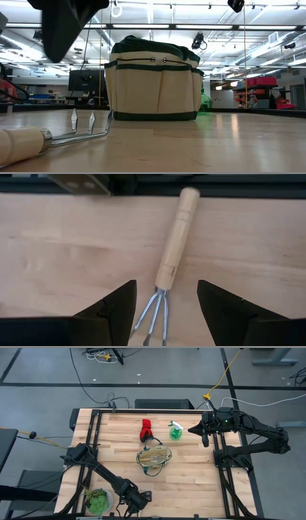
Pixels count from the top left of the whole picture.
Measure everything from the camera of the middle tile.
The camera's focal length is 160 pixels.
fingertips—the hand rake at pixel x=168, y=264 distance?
About 4.3 cm from the hand rake at pixel x=168, y=264.

